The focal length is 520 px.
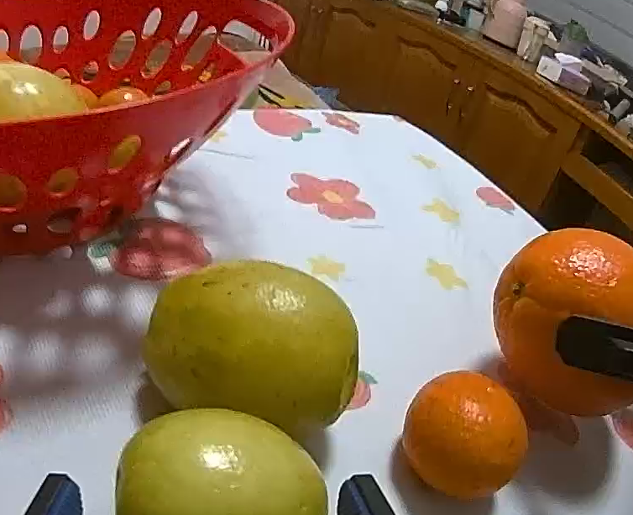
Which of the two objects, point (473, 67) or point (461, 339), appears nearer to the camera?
point (461, 339)

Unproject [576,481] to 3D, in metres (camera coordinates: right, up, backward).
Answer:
(0.122, -0.092, -0.195)

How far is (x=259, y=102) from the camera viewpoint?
115.6 centimetres

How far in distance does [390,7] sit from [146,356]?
178.0 cm

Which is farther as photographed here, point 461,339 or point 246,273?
point 461,339

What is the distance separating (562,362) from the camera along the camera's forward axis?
0.179 metres

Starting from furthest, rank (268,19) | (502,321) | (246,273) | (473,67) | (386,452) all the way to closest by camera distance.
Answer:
(473,67) > (268,19) > (502,321) > (386,452) > (246,273)

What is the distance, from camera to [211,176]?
29.7cm

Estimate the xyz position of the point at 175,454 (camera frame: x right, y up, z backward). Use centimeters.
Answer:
(-3.0, -4.3, -10.4)

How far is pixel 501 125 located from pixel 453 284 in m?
1.296

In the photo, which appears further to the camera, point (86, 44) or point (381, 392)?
point (86, 44)

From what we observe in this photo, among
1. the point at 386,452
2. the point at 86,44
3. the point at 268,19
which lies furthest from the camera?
the point at 86,44

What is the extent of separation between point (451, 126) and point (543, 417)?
4.818ft

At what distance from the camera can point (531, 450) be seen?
0.202 meters

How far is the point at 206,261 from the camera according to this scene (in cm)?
23.2

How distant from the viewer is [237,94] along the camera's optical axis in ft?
0.587

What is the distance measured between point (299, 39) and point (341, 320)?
214.6 centimetres

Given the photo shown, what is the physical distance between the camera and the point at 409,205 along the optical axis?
13.43 inches

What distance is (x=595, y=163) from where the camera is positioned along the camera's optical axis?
127.2 centimetres

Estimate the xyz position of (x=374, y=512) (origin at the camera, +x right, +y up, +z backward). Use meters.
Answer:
(0.014, -0.051, -0.096)

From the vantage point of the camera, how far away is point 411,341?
233 millimetres

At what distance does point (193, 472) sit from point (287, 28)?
18.4 cm

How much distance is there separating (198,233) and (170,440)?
154 millimetres
